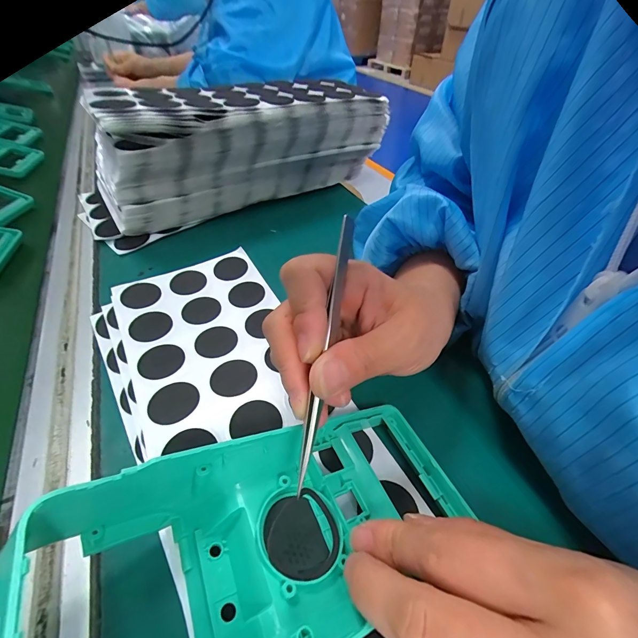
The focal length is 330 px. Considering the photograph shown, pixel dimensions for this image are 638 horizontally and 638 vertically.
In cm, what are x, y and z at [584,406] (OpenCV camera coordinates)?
(10.8, 3.6, 13.6)

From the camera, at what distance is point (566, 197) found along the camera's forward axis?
5.44 inches

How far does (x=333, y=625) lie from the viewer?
4.63 inches

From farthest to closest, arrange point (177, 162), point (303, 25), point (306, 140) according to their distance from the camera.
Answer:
point (303, 25)
point (306, 140)
point (177, 162)

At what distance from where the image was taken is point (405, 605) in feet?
0.31

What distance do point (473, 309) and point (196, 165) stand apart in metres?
0.27

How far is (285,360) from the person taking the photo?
146 millimetres

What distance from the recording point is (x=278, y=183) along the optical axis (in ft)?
1.26

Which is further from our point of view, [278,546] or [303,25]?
[303,25]

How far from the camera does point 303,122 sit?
346 mm

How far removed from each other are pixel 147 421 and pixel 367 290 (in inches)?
5.82

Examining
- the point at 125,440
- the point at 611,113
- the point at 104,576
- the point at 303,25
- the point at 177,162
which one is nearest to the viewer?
the point at 611,113

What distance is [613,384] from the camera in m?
0.12

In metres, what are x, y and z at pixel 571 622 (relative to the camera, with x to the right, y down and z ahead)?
(0.063, 0.076, 0.083)

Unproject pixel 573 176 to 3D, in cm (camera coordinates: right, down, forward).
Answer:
(10.4, -5.8, 13.5)

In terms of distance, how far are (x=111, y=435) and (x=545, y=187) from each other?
257mm

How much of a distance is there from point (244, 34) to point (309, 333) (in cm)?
67.7

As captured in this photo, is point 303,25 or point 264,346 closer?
point 264,346

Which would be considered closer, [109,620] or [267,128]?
[109,620]

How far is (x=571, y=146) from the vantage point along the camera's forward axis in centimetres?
13.4

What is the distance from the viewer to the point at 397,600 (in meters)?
0.10

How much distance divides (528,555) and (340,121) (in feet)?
1.30

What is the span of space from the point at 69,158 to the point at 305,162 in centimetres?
45.7
